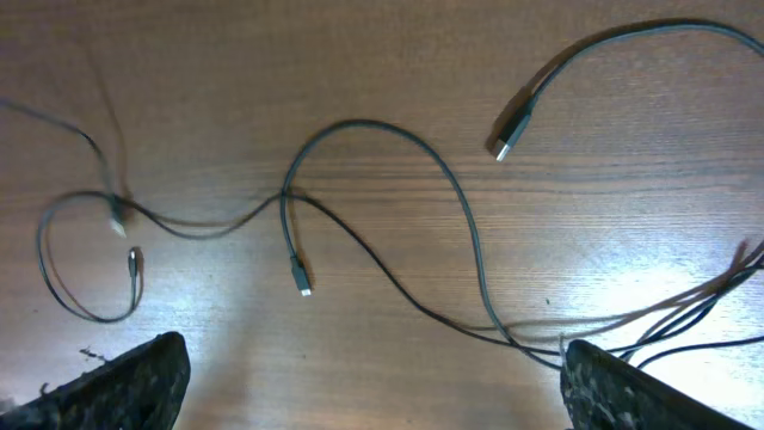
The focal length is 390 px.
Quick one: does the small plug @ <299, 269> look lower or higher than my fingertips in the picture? higher
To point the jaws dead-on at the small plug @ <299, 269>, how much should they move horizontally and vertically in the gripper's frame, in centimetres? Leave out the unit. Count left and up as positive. 7.4, -12.2
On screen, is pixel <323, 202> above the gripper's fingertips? yes
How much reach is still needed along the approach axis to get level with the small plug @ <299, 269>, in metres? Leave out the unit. 0.230
